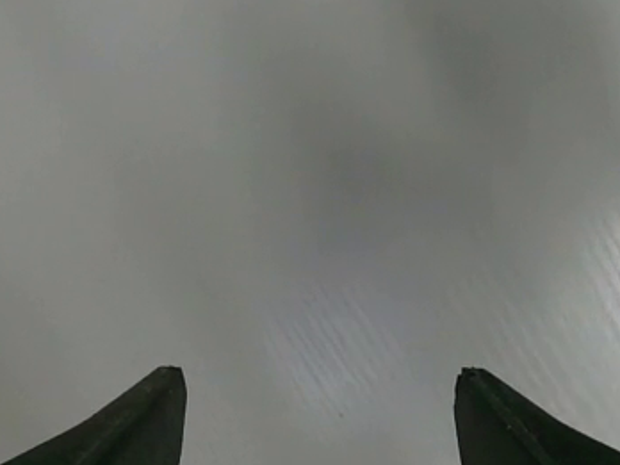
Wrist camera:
Quick one: depth of the spot at pixel (307, 50)?

approximately 27.1 cm

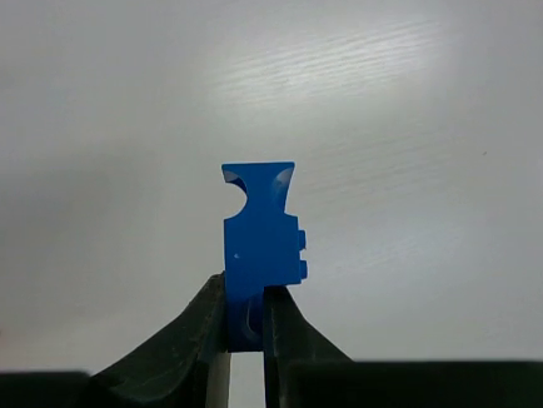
Quick one: depth of the spot at pixel (315, 66)?

approximately 32.0 cm

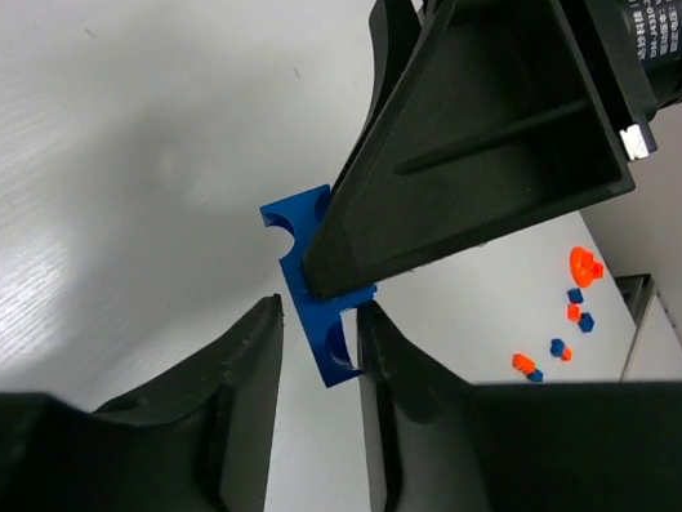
Quick one: depth of the spot at pixel (306, 379)?

approximately 31.4 cm

